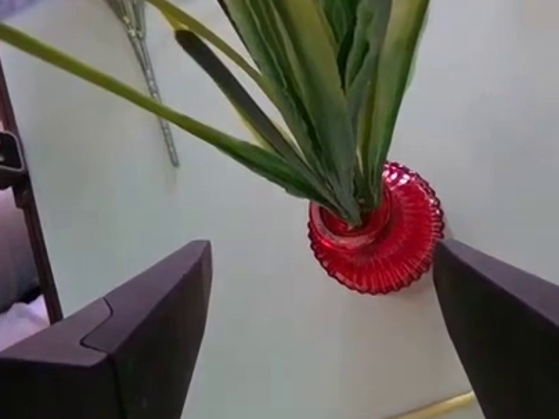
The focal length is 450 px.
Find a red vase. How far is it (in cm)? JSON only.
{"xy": [374, 255], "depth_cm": 17.3}
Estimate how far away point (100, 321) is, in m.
0.065
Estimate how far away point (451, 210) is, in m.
0.266
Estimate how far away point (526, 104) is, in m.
0.263
